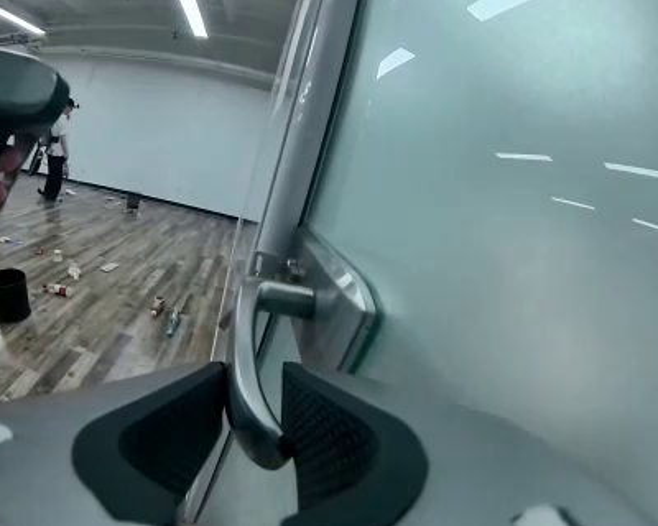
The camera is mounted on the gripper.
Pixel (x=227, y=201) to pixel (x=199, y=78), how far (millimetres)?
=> 2123 millimetres
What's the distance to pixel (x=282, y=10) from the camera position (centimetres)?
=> 231.2 centimetres
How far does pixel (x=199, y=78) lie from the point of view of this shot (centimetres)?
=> 294.7 centimetres
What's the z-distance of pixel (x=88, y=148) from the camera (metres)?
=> 2.637 metres
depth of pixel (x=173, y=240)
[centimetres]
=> 240.3 centimetres
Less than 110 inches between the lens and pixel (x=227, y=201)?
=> nope
